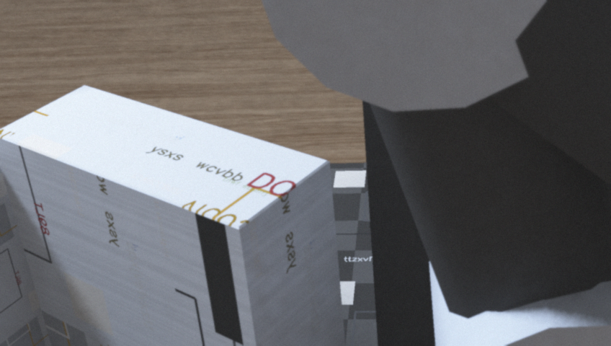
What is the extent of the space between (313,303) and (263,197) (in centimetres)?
6.8

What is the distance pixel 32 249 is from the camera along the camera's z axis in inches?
19.92

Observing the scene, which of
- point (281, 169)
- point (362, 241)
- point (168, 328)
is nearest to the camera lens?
point (281, 169)

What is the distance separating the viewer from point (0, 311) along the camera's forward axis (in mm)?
511

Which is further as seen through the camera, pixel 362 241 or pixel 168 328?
pixel 362 241

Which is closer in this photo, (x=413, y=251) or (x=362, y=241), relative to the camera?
(x=413, y=251)

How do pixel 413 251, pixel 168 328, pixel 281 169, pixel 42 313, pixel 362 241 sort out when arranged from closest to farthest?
1. pixel 281 169
2. pixel 168 328
3. pixel 413 251
4. pixel 42 313
5. pixel 362 241

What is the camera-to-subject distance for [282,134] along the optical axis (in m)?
2.618

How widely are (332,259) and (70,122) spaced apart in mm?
145

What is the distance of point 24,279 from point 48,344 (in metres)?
0.048

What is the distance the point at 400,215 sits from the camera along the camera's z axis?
19.38 inches

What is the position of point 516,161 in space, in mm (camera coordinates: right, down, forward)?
(63, -3, 294)

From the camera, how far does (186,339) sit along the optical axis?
1.481ft

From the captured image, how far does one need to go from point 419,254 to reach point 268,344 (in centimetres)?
11.3

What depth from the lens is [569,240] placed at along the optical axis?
310 millimetres

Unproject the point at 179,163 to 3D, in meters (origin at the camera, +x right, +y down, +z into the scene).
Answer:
(-0.056, -0.004, 0.435)

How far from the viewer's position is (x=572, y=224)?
0.308m

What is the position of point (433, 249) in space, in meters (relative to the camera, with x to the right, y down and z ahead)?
(0.043, 0.026, 0.332)

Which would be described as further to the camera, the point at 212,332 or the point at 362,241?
the point at 362,241

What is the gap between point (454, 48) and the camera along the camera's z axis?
26.0cm

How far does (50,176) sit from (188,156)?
7.1cm

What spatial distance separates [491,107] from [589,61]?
0.038 metres

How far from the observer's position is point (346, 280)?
70.1 centimetres
